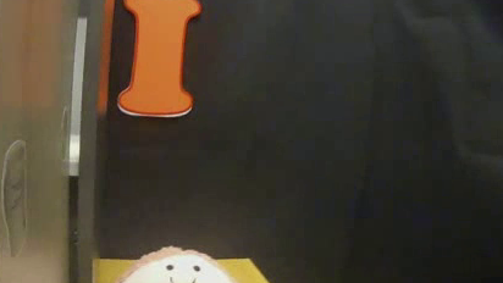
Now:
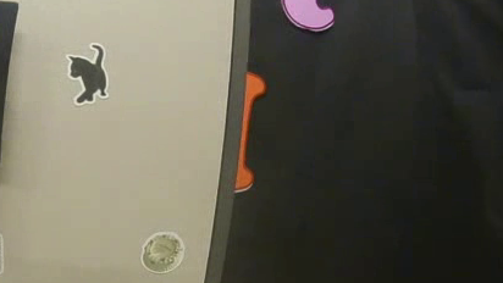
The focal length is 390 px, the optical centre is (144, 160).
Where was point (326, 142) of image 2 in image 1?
[270, 67]
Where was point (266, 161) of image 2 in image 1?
[206, 84]
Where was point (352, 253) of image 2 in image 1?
[308, 188]
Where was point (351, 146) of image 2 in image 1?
[298, 72]
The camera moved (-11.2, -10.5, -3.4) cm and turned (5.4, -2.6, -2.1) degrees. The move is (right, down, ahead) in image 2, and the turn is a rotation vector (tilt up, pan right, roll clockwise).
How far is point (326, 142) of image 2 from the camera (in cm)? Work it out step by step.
In image 1: (270, 67)
Lens distortion: too large to triangulate
Depth: about 90.5 cm
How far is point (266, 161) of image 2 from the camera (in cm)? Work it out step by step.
In image 1: (206, 84)
Lens distortion: too large to triangulate
Depth: about 89.4 cm
